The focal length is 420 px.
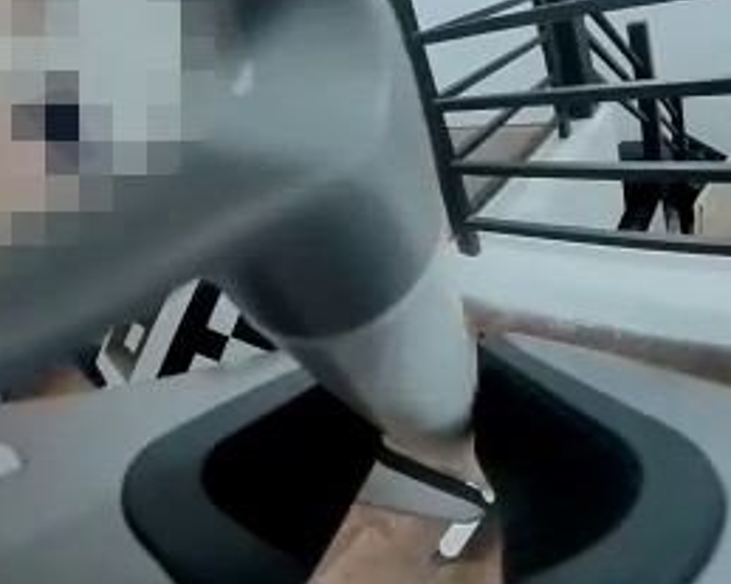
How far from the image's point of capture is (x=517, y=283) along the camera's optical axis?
1.186 m

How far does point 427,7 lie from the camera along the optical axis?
2.475 m

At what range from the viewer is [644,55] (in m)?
2.485

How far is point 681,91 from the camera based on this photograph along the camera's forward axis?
1.932ft

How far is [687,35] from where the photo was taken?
129.55 inches

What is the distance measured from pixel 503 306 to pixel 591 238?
0.360 m

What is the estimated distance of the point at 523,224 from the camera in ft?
3.598

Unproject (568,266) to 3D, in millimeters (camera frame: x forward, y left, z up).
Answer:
(1102, -541, 43)

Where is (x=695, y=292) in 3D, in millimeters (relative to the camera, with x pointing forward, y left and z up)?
(851, -743, -55)

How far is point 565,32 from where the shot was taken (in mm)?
1488

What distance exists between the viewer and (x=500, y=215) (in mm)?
1355

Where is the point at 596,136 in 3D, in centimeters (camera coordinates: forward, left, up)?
(173.0, -108.1, 66.5)

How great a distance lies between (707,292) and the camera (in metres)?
0.832
